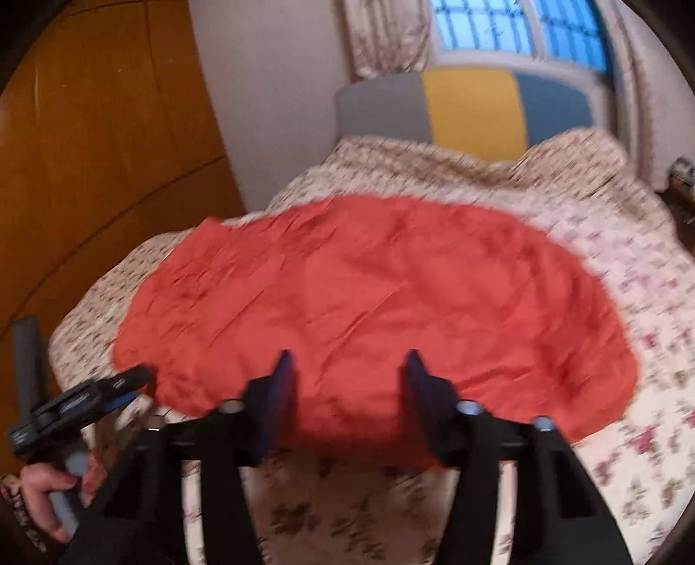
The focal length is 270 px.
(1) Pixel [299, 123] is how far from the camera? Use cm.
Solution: 127.2 cm
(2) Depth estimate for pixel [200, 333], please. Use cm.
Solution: 19.2 cm
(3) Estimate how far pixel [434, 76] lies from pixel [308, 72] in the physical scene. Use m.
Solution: 0.707 m
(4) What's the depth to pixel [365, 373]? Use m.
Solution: 0.137 m
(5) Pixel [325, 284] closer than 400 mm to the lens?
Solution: yes
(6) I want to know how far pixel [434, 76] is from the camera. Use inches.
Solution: 29.4 in
